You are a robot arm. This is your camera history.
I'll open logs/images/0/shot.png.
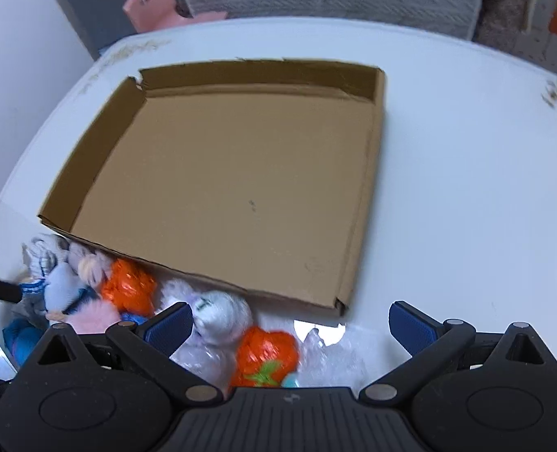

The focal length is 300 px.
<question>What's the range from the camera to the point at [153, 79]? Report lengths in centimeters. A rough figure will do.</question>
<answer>34 centimeters</answer>
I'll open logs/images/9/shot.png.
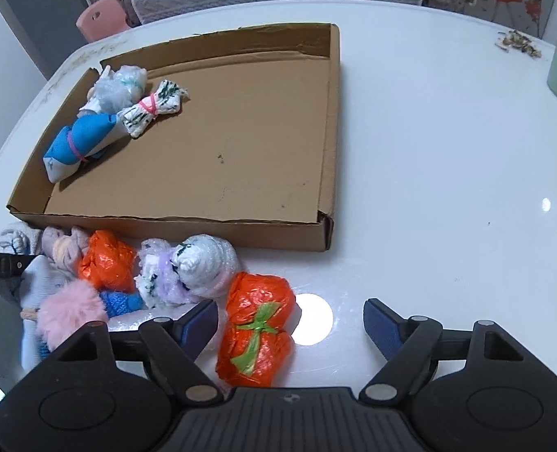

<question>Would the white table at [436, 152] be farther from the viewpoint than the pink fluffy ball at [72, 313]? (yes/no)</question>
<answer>yes</answer>
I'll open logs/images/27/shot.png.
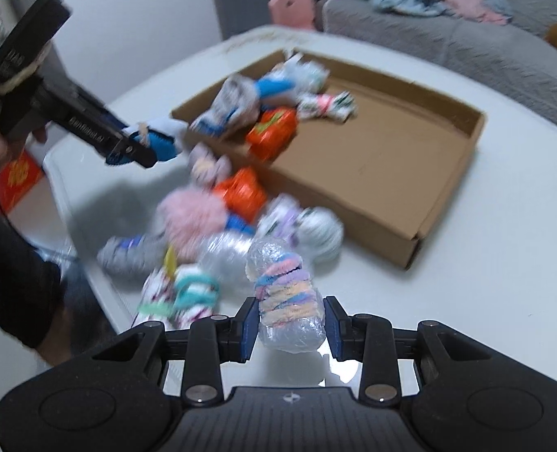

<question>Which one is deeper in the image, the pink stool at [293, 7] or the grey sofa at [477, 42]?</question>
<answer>the pink stool</answer>
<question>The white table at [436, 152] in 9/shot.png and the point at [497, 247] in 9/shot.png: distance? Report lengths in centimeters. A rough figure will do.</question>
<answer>9 centimeters</answer>
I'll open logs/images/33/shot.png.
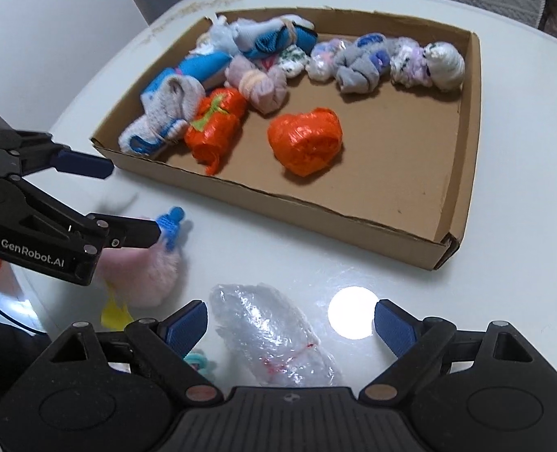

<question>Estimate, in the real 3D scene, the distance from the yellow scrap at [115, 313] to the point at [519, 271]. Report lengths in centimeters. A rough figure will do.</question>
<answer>27 centimeters</answer>
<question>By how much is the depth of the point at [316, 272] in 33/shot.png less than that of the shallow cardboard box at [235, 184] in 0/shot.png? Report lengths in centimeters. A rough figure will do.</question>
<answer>7 centimeters</answer>
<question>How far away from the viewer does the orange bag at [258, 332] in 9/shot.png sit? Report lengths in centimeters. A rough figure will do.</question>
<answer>15 centimeters</answer>
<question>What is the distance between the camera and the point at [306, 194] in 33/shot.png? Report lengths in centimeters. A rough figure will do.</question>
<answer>21 centimeters</answer>
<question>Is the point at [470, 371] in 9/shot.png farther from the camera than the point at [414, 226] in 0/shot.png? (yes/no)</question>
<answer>no</answer>
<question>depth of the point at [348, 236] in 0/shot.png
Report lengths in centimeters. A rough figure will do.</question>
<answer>23 centimeters</answer>
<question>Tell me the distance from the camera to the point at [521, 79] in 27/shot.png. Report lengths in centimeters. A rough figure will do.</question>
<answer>67 centimeters</answer>
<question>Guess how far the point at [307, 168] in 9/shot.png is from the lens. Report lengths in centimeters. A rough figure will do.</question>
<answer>23 centimeters</answer>
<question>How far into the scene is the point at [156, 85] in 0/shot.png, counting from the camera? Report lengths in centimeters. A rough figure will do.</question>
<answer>35 centimeters</answer>
